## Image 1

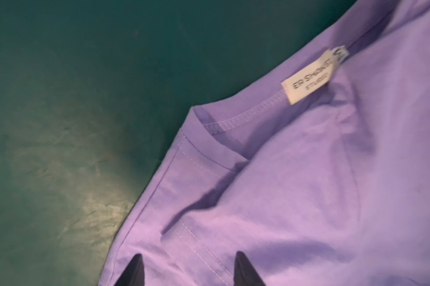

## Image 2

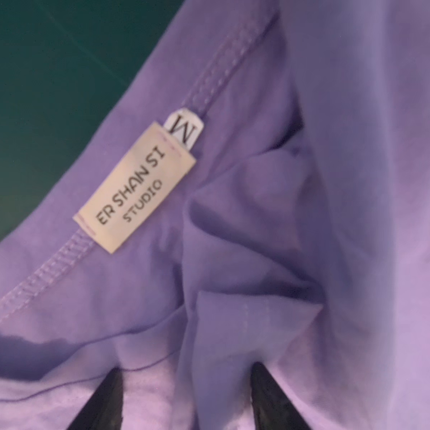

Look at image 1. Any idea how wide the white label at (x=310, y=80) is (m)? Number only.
0.016

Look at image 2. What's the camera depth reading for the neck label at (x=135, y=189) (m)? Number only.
0.076

